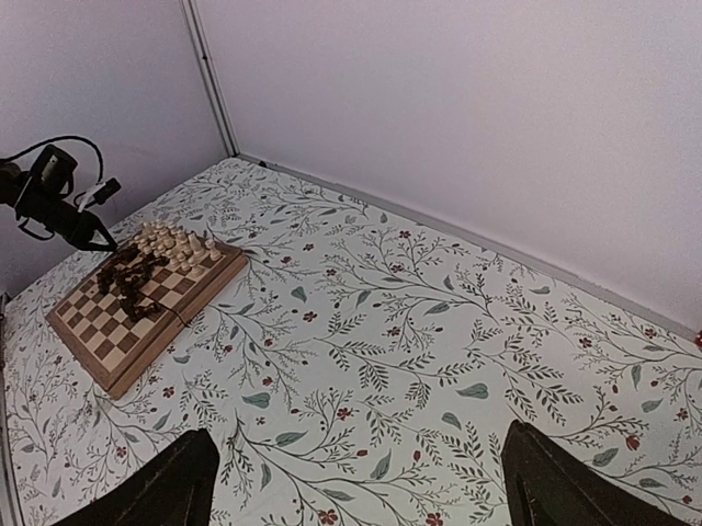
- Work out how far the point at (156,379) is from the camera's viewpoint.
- 41.1cm.
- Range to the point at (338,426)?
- 33.9cm.
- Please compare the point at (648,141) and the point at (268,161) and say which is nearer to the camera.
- The point at (648,141).
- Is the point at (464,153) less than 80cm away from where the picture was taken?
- Yes.
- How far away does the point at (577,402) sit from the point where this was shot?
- 30.4cm.
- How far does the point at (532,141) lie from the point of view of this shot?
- 39.9cm.
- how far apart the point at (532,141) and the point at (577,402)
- 29.8cm.
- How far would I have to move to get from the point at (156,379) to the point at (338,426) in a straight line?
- 24.4cm.
